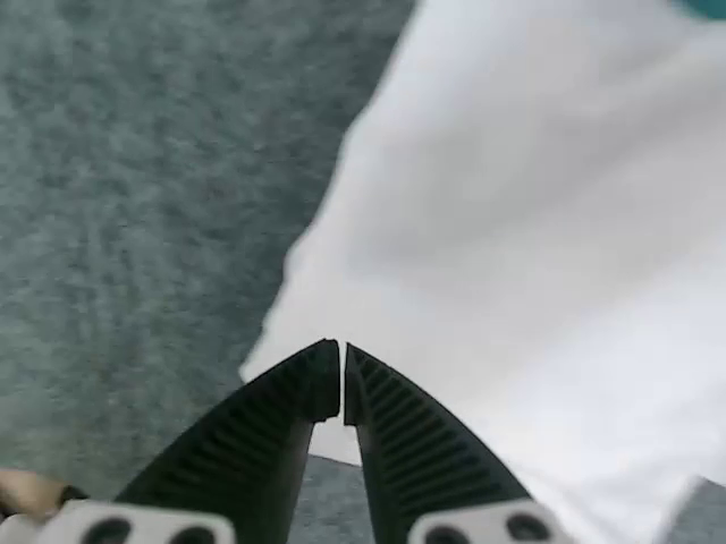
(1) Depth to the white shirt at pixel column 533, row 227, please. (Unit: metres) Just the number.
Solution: 0.193
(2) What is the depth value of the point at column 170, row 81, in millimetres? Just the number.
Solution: 176
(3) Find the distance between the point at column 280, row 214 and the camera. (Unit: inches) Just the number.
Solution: 7.7
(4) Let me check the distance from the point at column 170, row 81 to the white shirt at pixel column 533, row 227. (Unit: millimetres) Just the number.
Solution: 139
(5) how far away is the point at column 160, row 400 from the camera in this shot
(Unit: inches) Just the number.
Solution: 8.5
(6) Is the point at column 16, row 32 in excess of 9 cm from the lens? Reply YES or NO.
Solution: YES
